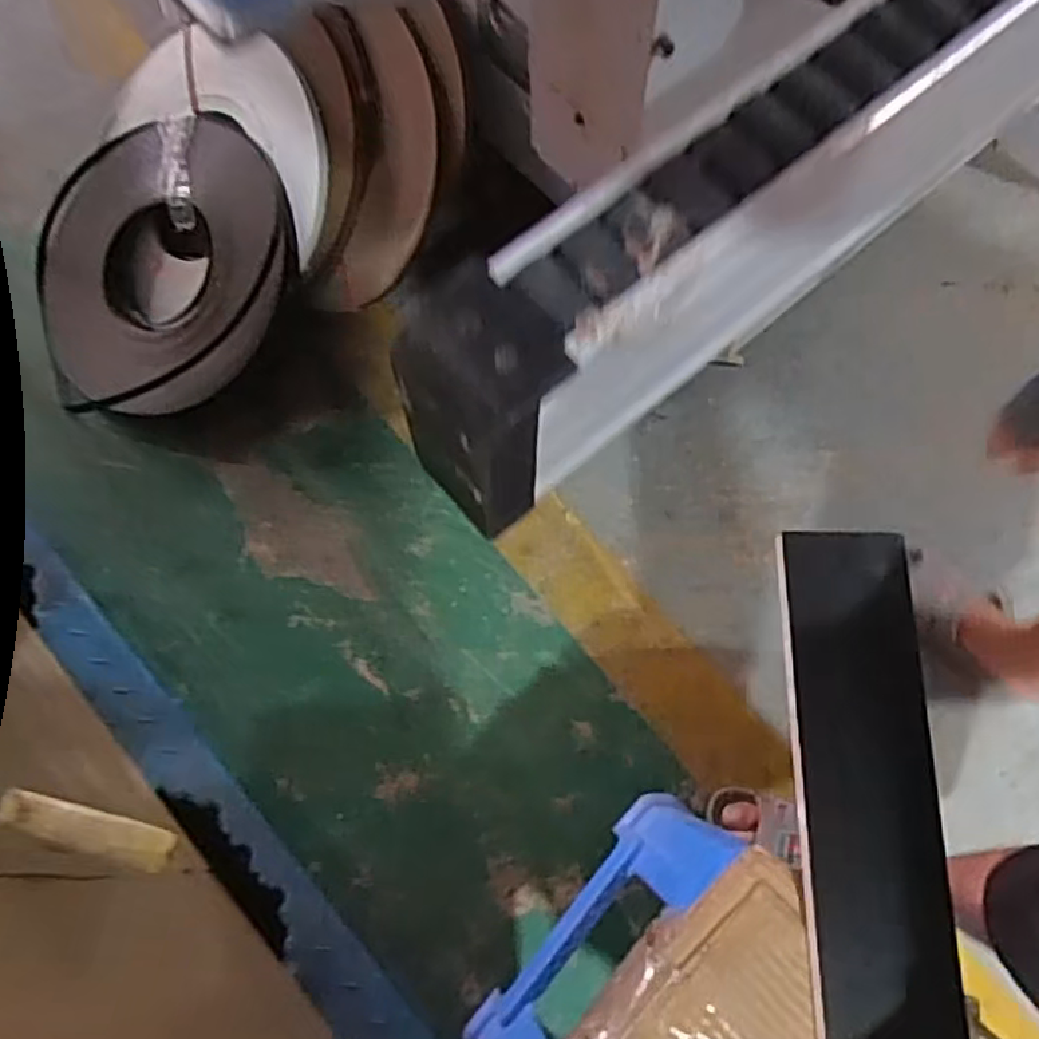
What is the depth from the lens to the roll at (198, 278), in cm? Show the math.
Edge pixels: (172, 123), (170, 415)
Physical span across the view ≈ 38.4 cm
Apparent span = √((172 − 170)² + (415 − 123)²) = 292 px
Focal length ≈ 900 px
Depth = focal length × physical span ÷ apparent span = 900 × 38.4 ÷ 292 = 118.4 cm
